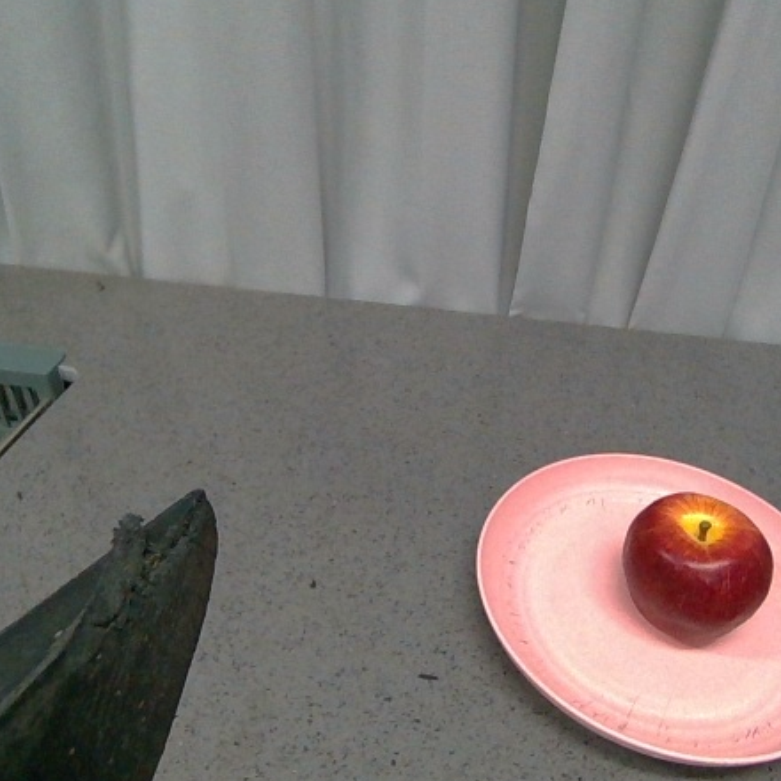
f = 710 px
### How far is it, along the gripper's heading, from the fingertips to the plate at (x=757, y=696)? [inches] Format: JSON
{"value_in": 6.8}

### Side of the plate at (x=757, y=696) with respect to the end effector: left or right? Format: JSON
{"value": "right"}

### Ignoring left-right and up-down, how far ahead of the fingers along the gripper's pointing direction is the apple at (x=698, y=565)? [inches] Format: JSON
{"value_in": 8.0}

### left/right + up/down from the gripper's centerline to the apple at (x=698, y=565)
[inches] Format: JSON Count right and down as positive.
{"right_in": 5.1, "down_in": 8.1}

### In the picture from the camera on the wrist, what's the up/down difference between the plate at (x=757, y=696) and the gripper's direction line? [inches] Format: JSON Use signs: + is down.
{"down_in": 10.9}

